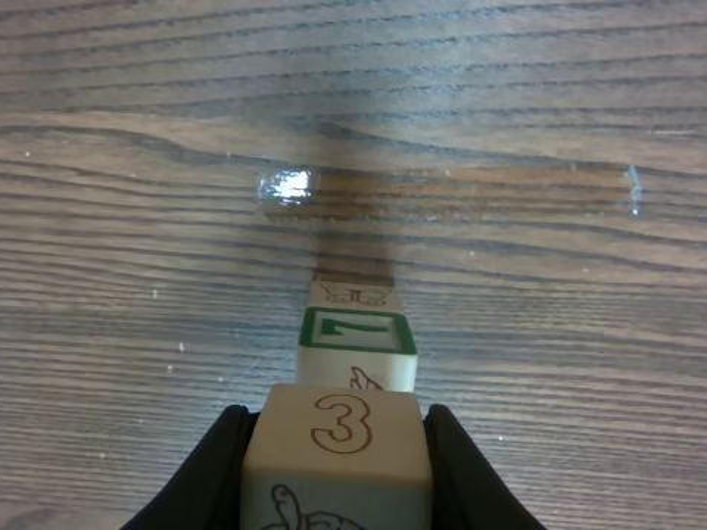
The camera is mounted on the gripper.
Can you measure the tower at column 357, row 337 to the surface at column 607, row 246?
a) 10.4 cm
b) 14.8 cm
a

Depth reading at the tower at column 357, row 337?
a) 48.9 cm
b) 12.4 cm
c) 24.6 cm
b

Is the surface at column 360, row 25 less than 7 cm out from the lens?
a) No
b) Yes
a

